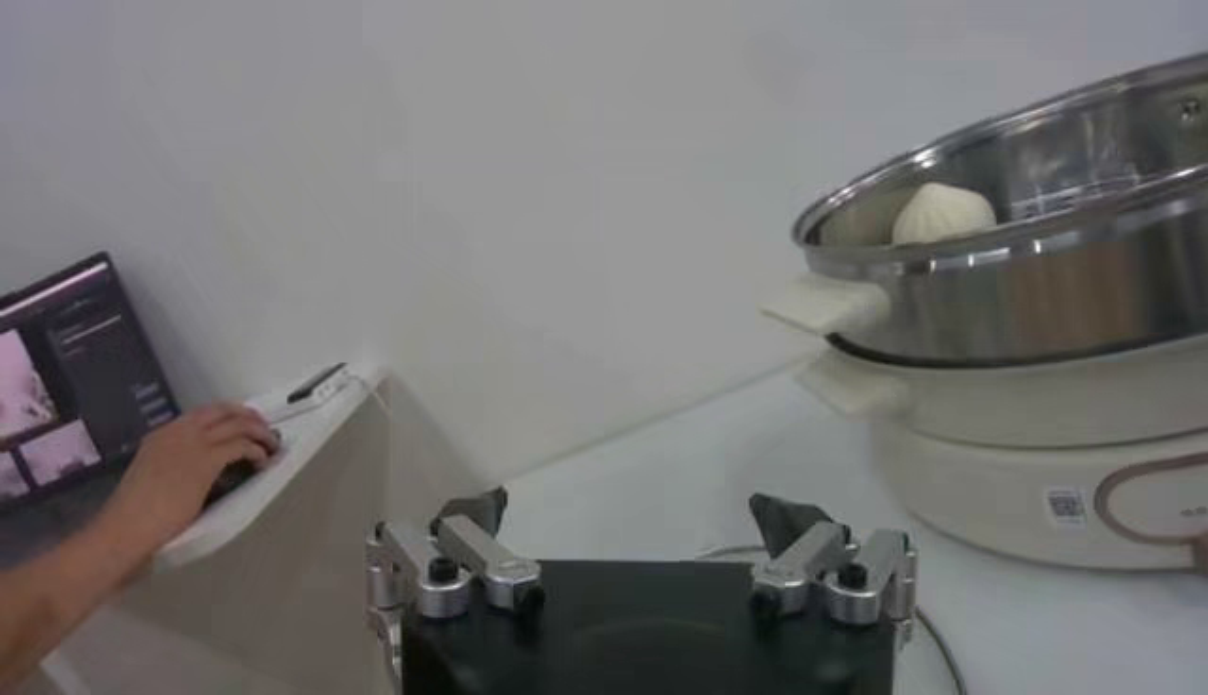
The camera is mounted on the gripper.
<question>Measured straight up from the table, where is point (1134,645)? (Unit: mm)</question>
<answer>0</answer>
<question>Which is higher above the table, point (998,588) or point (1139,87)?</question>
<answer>point (1139,87)</answer>
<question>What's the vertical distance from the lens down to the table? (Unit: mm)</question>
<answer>344</answer>
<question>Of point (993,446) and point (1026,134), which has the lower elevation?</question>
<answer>point (993,446)</answer>
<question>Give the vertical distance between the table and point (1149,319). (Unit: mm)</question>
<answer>164</answer>
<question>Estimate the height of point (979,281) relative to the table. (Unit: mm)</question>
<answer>198</answer>
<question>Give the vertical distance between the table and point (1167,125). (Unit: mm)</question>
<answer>183</answer>
